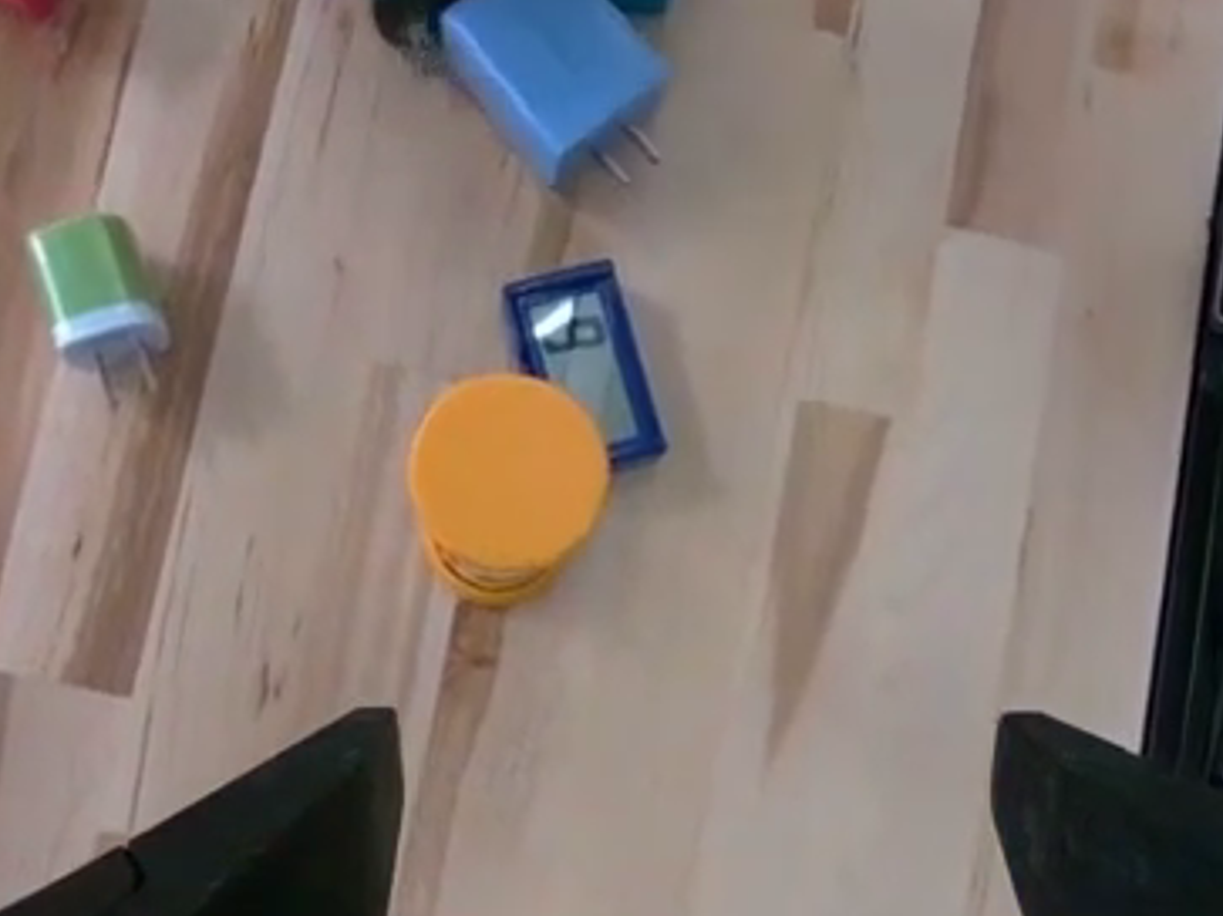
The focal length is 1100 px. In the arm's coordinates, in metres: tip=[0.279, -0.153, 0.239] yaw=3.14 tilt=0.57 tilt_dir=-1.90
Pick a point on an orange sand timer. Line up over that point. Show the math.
Orange sand timer: pixel (513, 479)
Where the gripper would land: (478, 787)
Error right in the image ~ -0.003 m
Error up in the image ~ 0.066 m
Image right, in the arm's axes = (cos(yaw), sin(yaw)) = (cos(3.14), sin(3.14)) = (-1.000, 0.002)
Image up, in the arm's axes = (-sin(yaw), cos(yaw)) = (-0.002, -1.000)
Move = error right * image right + error up * image up = -0.003 * (-1.000, 0.002) + 0.066 * (-0.002, -1.000) = (0.003, -0.066) m
Target = tip + move = (0.279, -0.153) + (0.003, -0.066) = (0.282, -0.219) m
Length of the move = sqrt(0.003**2 + (-0.066)**2) = 0.066 m
Lined up before the move (within 0.02 m)? 0.066 >= 0.02, so no
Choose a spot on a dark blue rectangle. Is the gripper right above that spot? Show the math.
Dark blue rectangle: pixel (587, 355)
Where the gripper would land: (478, 787)
Error right in the image ~ 0.029 m
Error up in the image ~ 0.129 m
Image right, in the arm's axes = (cos(yaw), sin(yaw)) = (cos(3.14), sin(3.14)) = (-1.000, 0.002)
Image up, in the arm's axes = (-sin(yaw), cos(yaw)) = (-0.002, -1.000)
Move = error right * image right + error up * image up = 0.029 * (-1.000, 0.002) + 0.129 * (-0.002, -1.000) = (-0.029, -0.129) m
Target = tip + move = (0.279, -0.153) + (-0.029, -0.129) = (0.250, -0.282) m
Length of the move = sqrt((-0.029)**2 + (-0.129)**2) = 0.132 m
Lined up (within 0.02 m)? 0.132 >= 0.02, so no
